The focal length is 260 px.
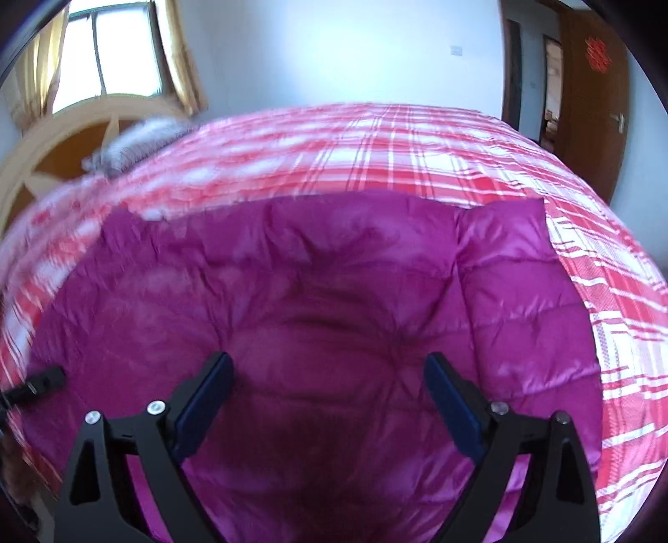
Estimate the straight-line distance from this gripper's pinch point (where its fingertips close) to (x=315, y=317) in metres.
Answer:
0.03

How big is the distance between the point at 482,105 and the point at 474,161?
195.2 cm

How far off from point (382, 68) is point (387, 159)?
6.104 feet

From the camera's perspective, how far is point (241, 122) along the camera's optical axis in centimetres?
101.2

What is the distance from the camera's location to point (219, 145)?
66.1cm

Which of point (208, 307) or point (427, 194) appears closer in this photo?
point (208, 307)

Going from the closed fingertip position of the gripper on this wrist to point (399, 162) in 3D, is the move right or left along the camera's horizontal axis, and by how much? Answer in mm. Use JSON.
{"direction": "right", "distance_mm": 118}

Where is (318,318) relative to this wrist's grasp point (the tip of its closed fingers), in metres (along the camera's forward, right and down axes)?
(0.016, -0.005, -0.017)

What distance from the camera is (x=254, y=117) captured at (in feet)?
3.50

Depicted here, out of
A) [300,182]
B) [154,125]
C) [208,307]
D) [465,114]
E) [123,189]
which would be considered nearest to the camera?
[208,307]

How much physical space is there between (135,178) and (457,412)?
100.4cm

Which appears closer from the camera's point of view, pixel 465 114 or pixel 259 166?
pixel 259 166

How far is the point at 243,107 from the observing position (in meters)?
1.83

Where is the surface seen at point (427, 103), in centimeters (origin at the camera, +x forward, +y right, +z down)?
(156.8, 82.2, -146.7)

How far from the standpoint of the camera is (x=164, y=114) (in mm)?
1152

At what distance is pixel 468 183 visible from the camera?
30.8cm

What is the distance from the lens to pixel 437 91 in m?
1.47

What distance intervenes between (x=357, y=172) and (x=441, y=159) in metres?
0.16

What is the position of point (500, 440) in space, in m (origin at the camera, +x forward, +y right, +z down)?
(0.049, 0.049, 0.043)

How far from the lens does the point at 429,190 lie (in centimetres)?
29.8

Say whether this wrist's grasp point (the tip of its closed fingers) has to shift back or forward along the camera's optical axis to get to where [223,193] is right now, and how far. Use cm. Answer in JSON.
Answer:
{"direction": "forward", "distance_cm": 25.0}

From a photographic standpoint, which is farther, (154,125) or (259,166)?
(154,125)

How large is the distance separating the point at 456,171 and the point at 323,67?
6.458 ft

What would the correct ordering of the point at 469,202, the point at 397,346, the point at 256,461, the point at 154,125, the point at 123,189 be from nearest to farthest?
1. the point at 256,461
2. the point at 397,346
3. the point at 469,202
4. the point at 123,189
5. the point at 154,125

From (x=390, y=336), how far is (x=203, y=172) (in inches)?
21.35

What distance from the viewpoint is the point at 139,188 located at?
542mm

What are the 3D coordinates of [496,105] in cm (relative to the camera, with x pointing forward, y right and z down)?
(137.8, 142.6, -149.8)
